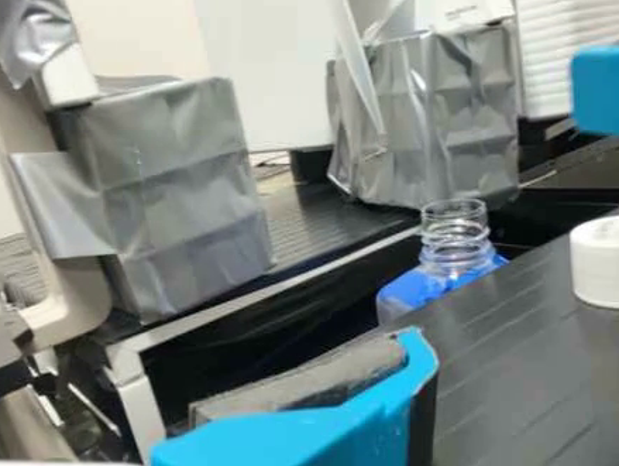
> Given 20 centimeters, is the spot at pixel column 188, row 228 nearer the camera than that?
nope
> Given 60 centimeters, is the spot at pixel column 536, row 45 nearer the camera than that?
yep
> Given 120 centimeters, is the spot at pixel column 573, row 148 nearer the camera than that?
yep
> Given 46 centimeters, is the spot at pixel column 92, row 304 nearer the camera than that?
yep
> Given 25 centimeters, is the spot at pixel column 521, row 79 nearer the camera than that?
nope
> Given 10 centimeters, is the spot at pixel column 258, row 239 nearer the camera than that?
nope
